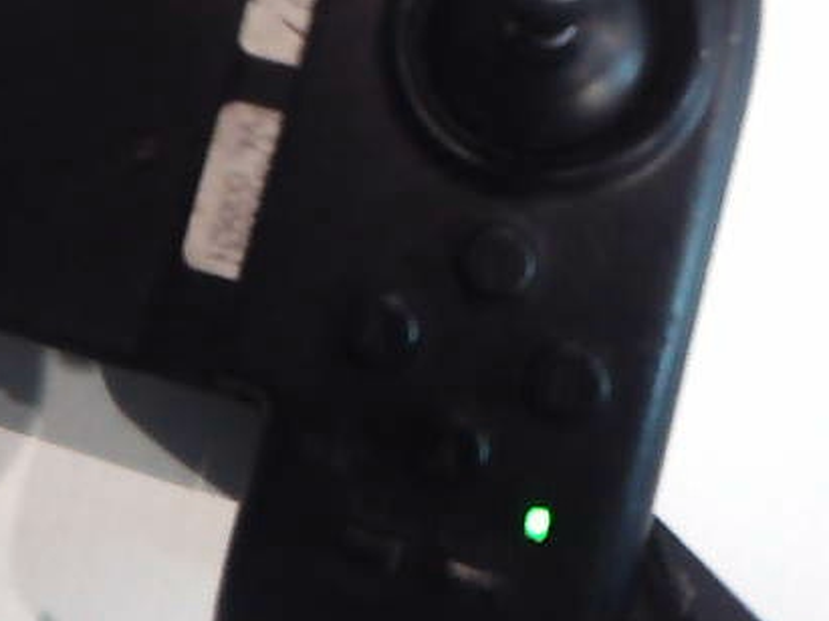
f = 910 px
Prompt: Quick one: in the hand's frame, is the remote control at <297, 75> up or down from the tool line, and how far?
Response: Up 39 mm

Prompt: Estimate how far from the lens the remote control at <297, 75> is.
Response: About 102 mm

